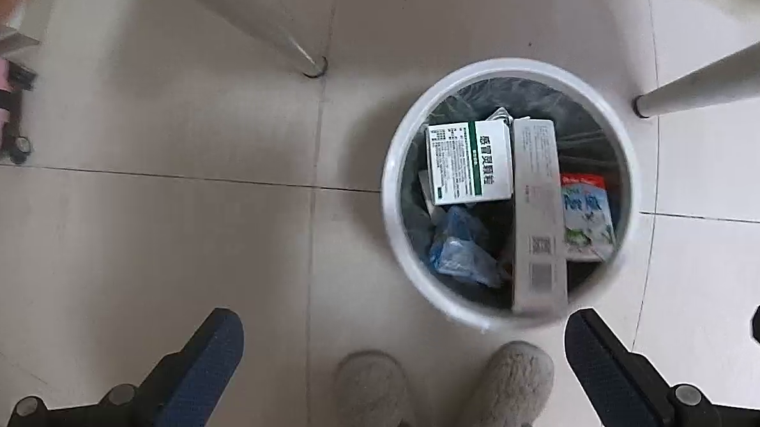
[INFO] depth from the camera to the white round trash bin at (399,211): 343 mm
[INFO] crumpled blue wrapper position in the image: (463,249)
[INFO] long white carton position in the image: (538,217)
